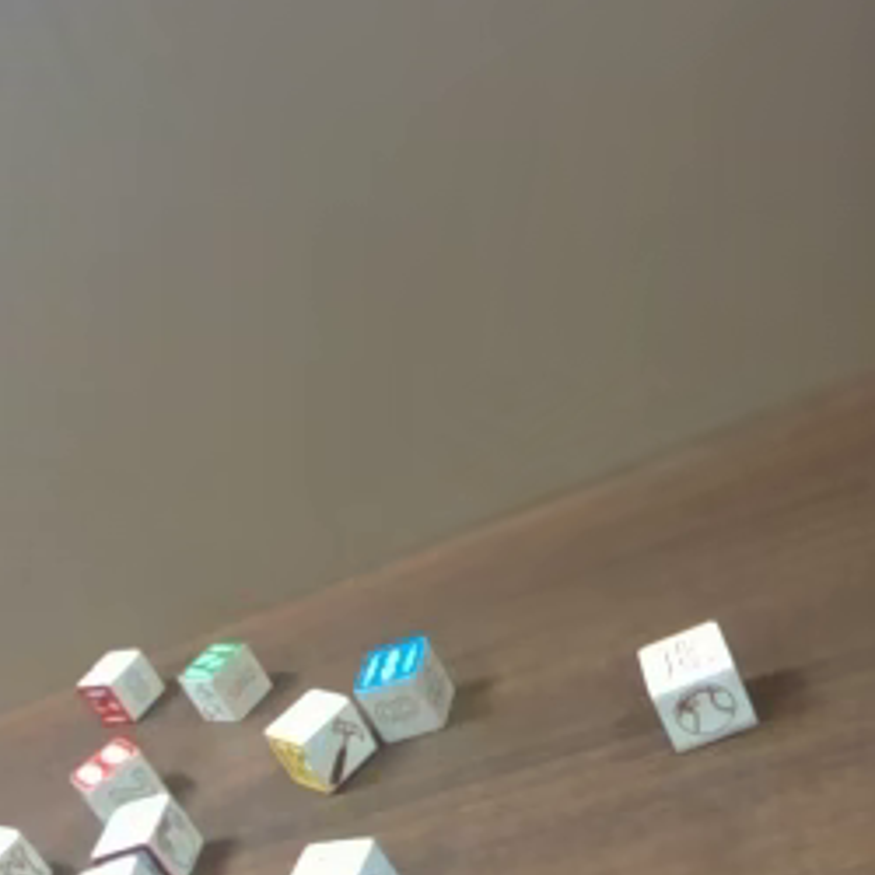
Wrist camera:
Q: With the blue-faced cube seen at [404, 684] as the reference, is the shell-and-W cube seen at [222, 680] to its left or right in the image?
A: left
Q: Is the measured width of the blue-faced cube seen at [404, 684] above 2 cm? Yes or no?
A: Yes
